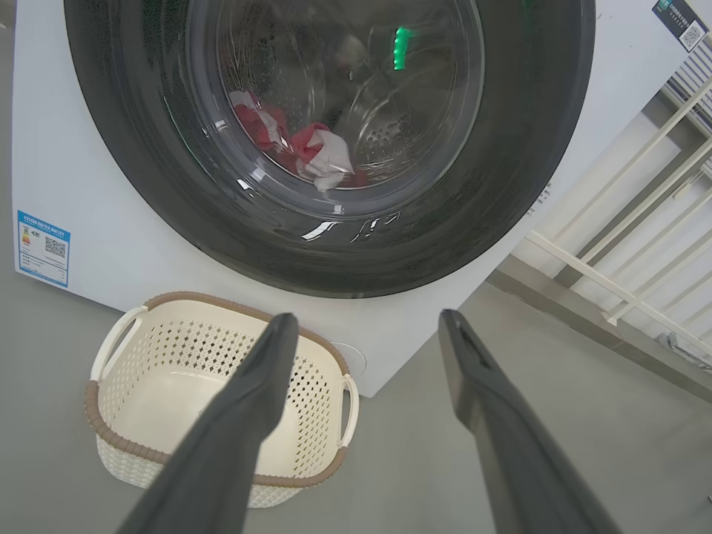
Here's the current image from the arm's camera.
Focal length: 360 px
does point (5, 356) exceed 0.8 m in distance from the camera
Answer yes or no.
No.
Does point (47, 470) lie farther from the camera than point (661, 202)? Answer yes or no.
No.
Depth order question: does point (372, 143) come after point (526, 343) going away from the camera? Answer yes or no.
No.
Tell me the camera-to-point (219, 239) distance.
About 0.449 m.
